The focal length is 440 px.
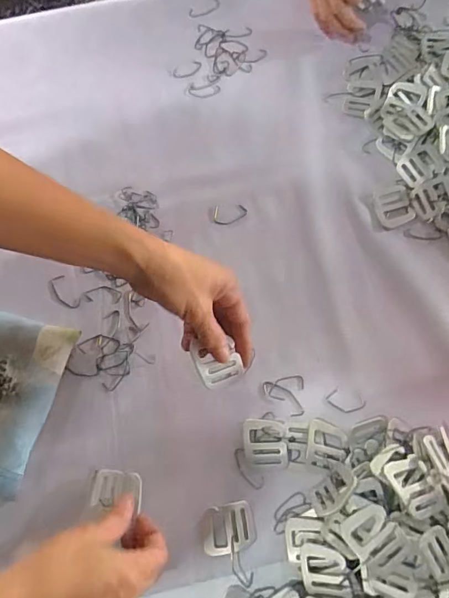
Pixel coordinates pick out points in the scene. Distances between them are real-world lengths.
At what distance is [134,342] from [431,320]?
1.003 feet

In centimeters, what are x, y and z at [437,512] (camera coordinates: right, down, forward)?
(17.4, 17.4, 35.7)

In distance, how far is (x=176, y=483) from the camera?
0.40 meters

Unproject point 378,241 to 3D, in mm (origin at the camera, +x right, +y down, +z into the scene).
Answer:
(167, -62, 475)

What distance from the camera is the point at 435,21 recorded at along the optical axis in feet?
1.89

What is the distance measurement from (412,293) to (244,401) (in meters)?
0.21

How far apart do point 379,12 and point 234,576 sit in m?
0.68

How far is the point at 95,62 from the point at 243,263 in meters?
0.33

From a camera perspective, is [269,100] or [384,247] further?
[269,100]

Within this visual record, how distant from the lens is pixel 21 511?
1.307 ft

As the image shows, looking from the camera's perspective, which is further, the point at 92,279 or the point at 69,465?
the point at 92,279

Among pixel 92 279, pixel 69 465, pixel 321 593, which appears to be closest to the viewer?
pixel 321 593

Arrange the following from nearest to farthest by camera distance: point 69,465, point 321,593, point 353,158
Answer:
point 321,593 < point 69,465 < point 353,158

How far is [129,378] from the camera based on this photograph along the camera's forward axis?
0.43m

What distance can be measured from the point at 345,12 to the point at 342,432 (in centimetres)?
47.1

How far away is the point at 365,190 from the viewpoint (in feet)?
1.62

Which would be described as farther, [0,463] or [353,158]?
[353,158]

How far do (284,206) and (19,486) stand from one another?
381 mm

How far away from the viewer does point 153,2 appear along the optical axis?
58.0cm

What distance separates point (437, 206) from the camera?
1.567ft

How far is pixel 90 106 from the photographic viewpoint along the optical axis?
52.7cm

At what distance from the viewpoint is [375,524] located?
0.35m

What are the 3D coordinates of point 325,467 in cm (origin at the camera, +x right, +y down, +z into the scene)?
(9.2, 15.4, 39.9)
